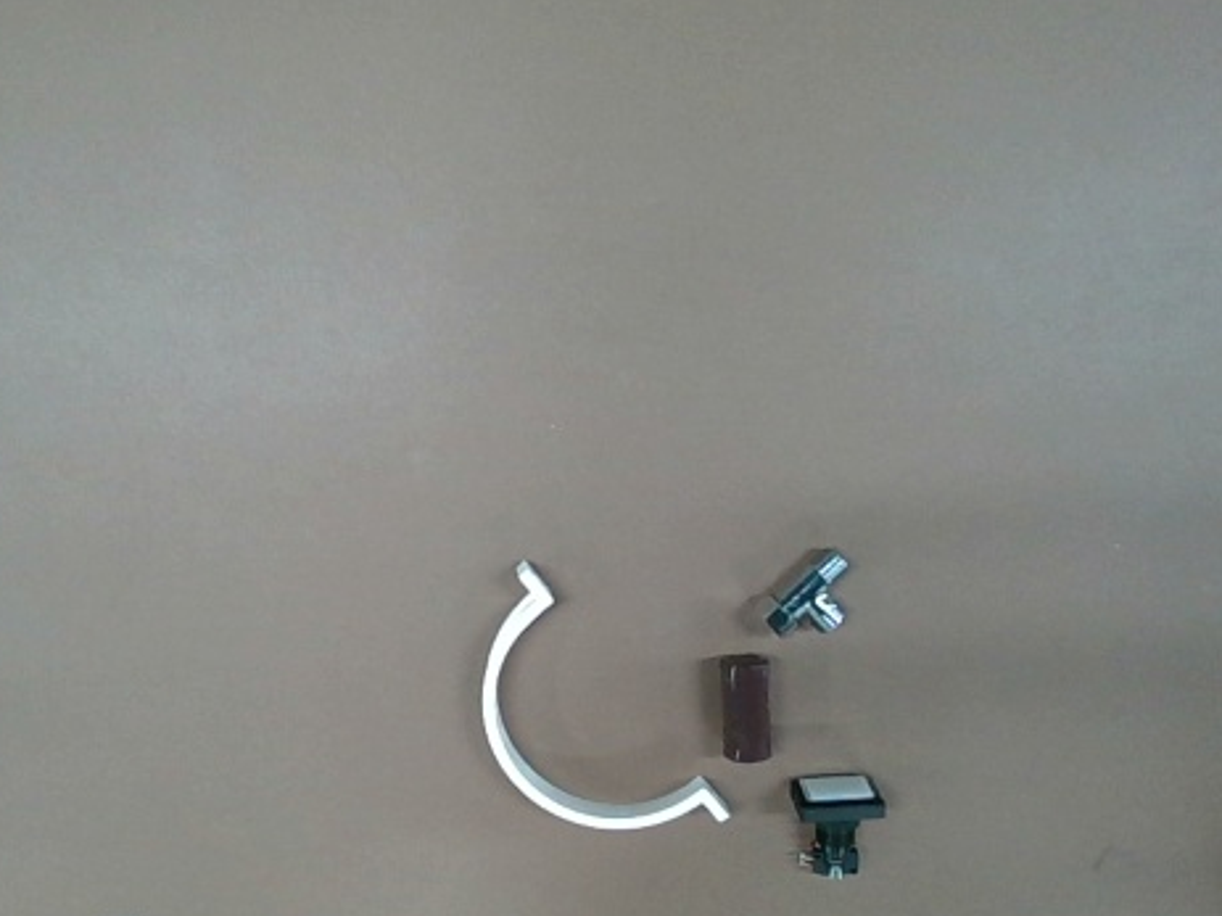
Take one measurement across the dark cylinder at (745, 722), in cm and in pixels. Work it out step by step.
Actual size ≈ 6.4 cm
Edge pixels: (743, 655), (747, 760)
Size in the image = √((747 - 743)² + (760 - 655)²) = 105 px
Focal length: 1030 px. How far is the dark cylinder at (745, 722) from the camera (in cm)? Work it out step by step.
Depth = focal length · actual size / size in the image = 1030 · 6.4 / 105 = 62.8 cm
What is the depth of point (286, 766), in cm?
65.7
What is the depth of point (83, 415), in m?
0.62
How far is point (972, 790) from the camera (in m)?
0.64
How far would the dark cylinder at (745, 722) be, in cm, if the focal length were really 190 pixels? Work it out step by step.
Depth = focal length · actual size / size in the image = 190 · 6.4 / 105 = 11.6 cm
